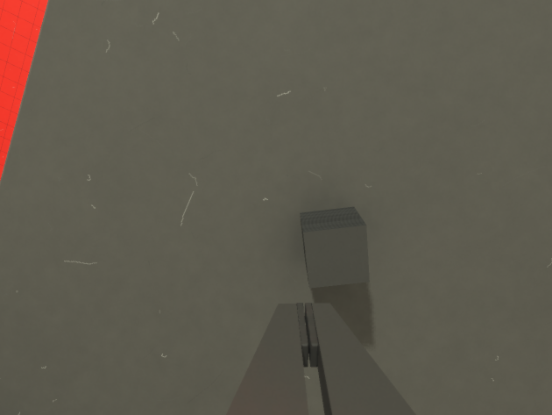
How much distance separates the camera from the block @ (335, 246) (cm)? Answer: 18.8 cm.
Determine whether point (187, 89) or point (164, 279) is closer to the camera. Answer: Point (187, 89).
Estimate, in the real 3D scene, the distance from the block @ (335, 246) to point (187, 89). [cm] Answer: 11.3 cm.
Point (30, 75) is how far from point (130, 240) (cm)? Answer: 10.2 cm.
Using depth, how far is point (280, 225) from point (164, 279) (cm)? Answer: 8.0 cm.
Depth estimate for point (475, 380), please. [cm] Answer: 25.0 cm.
